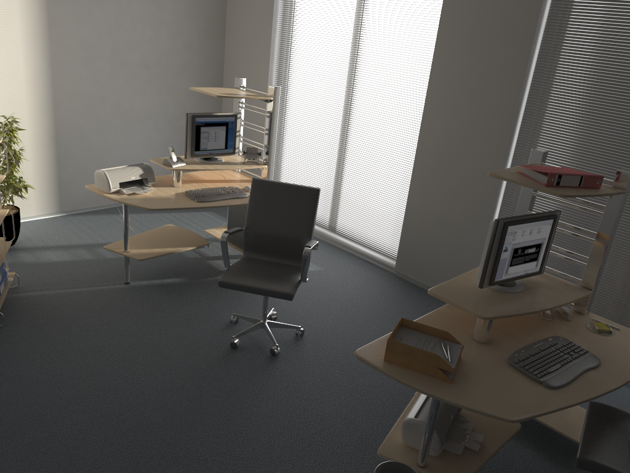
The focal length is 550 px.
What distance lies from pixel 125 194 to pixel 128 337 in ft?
3.65

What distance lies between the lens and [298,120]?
5732mm

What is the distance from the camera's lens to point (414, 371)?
2.40 m

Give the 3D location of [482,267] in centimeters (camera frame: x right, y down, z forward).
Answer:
(85, 16, 277)

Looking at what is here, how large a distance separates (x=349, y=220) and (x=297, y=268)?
1807 mm

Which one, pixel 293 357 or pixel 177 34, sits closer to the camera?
pixel 293 357

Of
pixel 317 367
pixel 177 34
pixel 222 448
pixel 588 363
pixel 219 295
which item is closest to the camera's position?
pixel 588 363

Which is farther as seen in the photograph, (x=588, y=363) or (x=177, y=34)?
(x=177, y=34)

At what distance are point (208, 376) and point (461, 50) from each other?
10.0 feet

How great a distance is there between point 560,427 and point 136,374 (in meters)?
2.50

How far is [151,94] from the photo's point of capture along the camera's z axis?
5.82 meters

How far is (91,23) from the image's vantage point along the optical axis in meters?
5.16

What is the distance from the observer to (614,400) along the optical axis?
3.62 m

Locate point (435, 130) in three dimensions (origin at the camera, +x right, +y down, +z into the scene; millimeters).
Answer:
(999, -881, 4531)

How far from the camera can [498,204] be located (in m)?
4.34

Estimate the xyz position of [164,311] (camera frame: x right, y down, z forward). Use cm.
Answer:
(-111, 56, 403)

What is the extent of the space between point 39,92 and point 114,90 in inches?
28.6

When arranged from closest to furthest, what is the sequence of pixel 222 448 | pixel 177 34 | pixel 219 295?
pixel 222 448 → pixel 219 295 → pixel 177 34

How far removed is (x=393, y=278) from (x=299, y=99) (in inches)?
83.1

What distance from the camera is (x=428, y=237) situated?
4.78 meters

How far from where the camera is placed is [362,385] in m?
3.46

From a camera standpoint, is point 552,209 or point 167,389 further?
point 552,209

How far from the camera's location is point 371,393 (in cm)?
341
